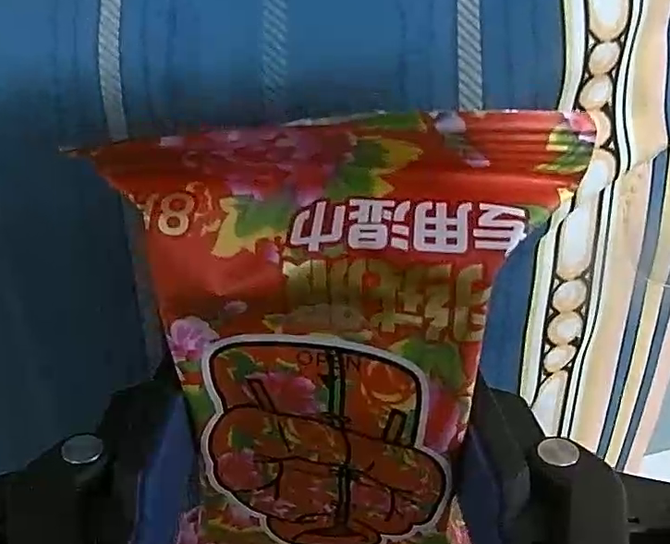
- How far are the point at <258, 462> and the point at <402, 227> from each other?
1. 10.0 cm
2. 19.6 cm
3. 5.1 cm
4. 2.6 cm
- 3
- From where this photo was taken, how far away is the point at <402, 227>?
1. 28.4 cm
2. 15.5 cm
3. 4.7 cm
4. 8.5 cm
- 4
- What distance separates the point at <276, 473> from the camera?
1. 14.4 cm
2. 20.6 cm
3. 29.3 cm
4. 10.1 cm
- 4
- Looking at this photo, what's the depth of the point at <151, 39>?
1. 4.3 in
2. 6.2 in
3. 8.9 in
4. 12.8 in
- 1
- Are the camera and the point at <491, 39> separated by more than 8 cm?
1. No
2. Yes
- 2
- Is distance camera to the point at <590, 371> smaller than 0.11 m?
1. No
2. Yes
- 1
